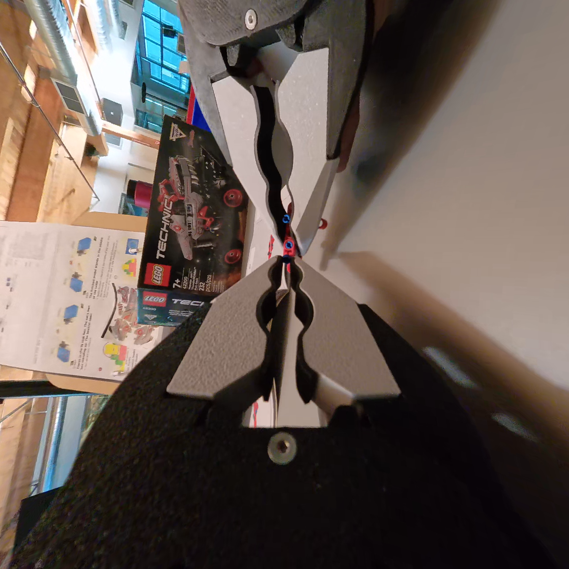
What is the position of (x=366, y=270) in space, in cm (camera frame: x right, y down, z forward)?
(4.7, -0.8, 13.8)

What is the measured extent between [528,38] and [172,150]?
38.8 cm

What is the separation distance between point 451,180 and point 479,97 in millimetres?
31

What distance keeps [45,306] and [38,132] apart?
6.13 metres

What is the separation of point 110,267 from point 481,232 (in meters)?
0.55

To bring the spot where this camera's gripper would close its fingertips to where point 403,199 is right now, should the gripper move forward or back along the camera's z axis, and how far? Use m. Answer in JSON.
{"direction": "back", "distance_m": 0.032}

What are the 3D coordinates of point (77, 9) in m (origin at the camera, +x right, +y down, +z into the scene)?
(-3.806, -5.059, 4.389)

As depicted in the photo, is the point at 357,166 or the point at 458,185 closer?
the point at 458,185

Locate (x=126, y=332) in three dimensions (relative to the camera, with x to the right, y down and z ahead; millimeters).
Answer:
(-294, 89, 444)

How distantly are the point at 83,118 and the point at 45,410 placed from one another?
5.87 metres

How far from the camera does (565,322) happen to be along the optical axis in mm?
67

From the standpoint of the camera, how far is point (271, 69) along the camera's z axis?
0.428 ft

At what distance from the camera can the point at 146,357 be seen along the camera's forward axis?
0.244 ft

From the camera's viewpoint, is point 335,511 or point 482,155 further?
point 482,155

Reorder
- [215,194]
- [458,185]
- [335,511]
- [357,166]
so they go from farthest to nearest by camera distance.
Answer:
[215,194], [357,166], [458,185], [335,511]

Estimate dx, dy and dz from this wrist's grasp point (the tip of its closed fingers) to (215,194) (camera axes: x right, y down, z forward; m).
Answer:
(-0.109, -0.127, 0.224)

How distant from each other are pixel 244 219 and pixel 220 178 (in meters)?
0.07

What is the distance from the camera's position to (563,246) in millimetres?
69

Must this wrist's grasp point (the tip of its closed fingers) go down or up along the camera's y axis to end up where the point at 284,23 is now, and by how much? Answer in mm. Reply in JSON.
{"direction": "up", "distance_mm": 92}

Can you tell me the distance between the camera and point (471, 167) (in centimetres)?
9.4

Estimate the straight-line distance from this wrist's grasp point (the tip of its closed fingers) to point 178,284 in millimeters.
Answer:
245

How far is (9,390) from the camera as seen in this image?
65.3cm

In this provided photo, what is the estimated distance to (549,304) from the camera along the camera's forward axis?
0.07m

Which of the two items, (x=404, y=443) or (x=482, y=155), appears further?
(x=482, y=155)

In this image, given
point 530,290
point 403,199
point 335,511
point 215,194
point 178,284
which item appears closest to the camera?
point 335,511

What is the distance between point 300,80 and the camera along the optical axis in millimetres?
106

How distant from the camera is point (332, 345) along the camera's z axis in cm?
7.9
